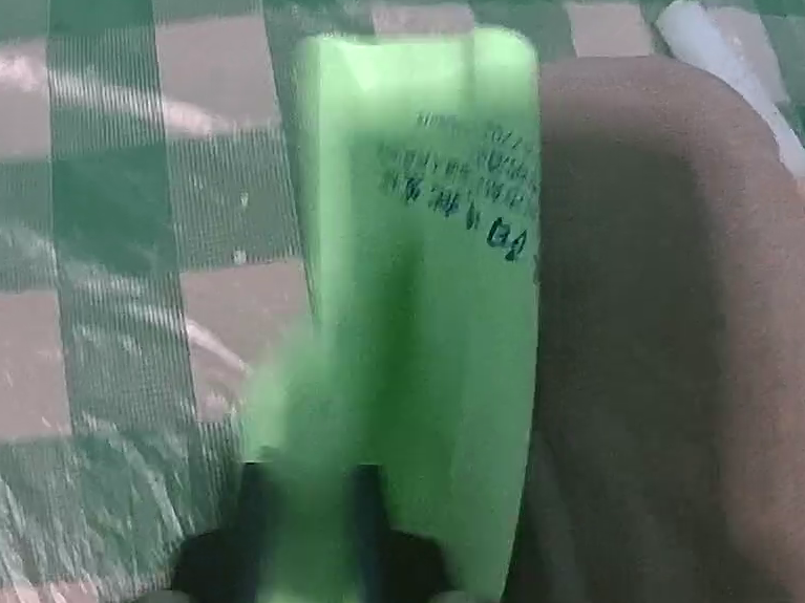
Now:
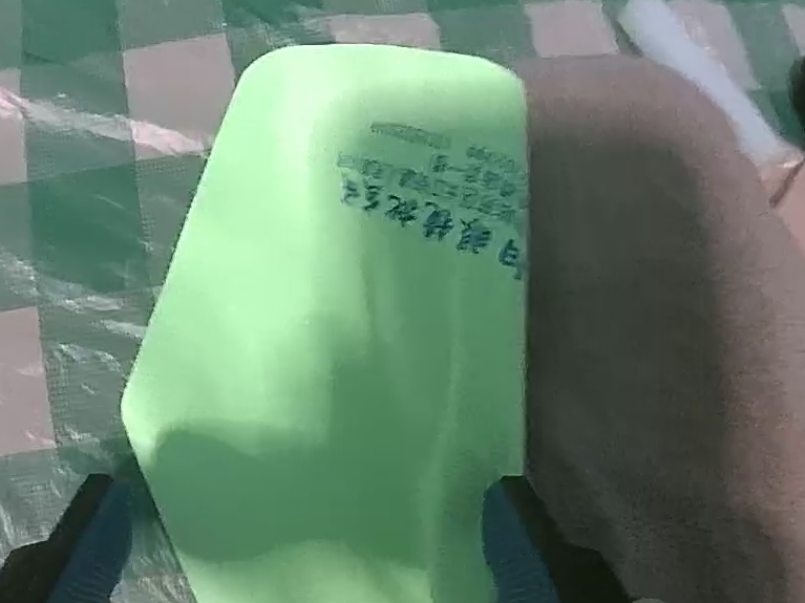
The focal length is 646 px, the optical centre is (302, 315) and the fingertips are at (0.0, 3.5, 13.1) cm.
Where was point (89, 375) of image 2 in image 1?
[109, 361]
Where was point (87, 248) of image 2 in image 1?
[112, 228]
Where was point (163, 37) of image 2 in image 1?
[197, 14]
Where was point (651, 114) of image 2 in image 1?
[684, 120]
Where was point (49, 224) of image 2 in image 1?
[73, 203]
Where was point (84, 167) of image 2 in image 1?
[111, 144]
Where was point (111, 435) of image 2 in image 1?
[130, 423]
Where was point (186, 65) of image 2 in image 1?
[220, 45]
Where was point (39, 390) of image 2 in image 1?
[56, 375]
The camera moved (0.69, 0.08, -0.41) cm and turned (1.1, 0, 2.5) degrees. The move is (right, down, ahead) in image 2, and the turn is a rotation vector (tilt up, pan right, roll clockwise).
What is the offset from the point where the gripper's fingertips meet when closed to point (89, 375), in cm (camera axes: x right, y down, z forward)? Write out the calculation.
Same point in image 1: (109, 361)
Lens distortion: too large to triangulate
Depth by eye ≈ 14.9 cm
Right of the camera ≈ -5.1 cm
Down from the camera ≈ 1.5 cm
From the fingertips = (right, down, depth) − fingertips = (-5.1, 1.5, 14.9) − (0.0, 3.5, 13.1) = (-5.1, -2.0, 1.8) cm
Would the fingertips close on that exact spot? no
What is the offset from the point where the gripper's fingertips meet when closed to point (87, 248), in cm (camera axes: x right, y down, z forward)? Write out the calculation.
Same point in image 1: (112, 228)
Lens distortion: too large to triangulate
Depth by eye ≈ 15.5 cm
Right of the camera ≈ -5.4 cm
Down from the camera ≈ -1.7 cm
From the fingertips = (right, down, depth) − fingertips = (-5.4, -1.7, 15.5) − (0.0, 3.5, 13.1) = (-5.4, -5.2, 2.4) cm
Would the fingertips close on that exact spot? no
